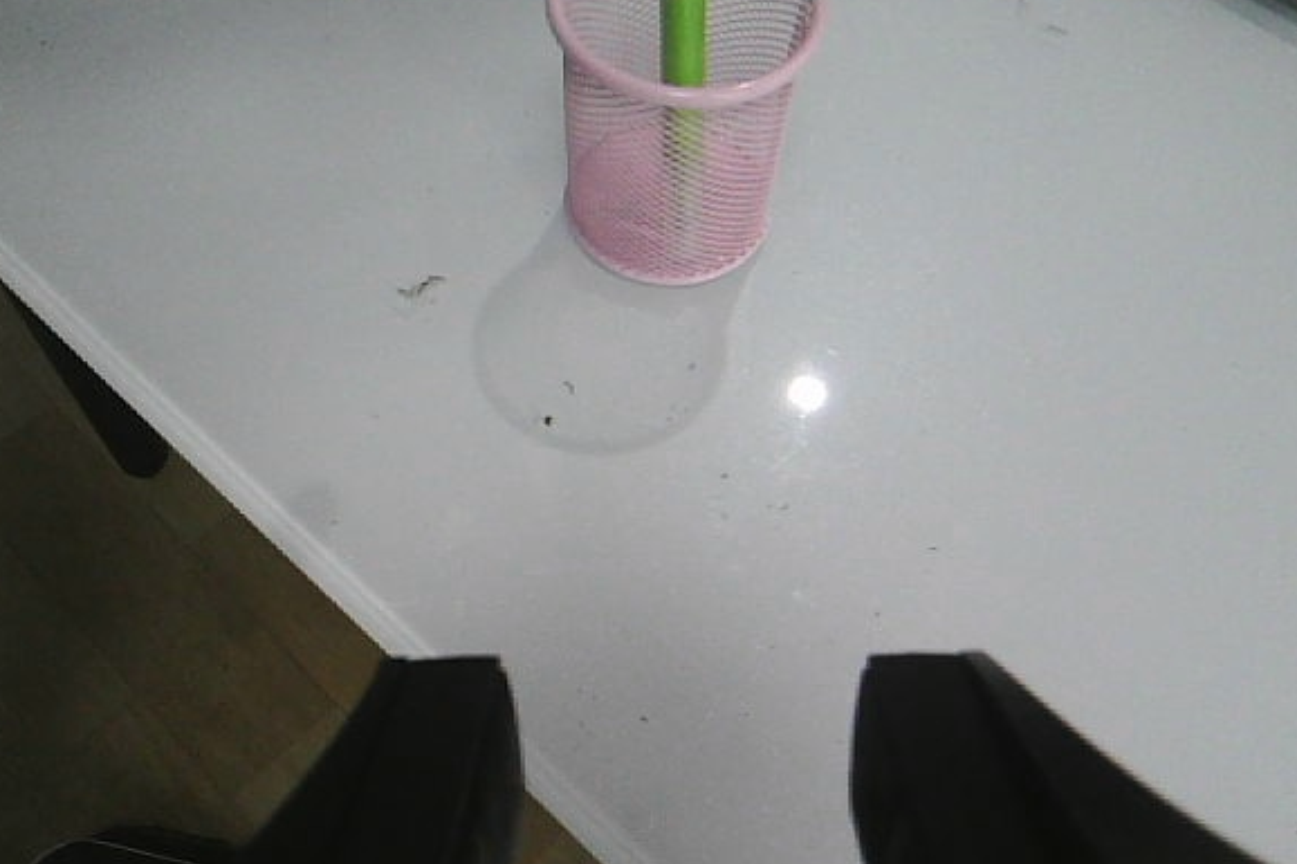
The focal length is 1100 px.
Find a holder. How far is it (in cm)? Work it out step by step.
Pixel: (620, 176)
Edges: (564, 108), (788, 108)
Apparent span = 788 − 564 = 224 px
Physical span ≈ 7.4 cm
Depth = focal length × physical span ÷ apparent span = 1100 × 7.4 ÷ 224 = 36.3 cm
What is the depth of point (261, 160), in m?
0.441
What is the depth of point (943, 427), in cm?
39.9
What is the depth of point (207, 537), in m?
1.230
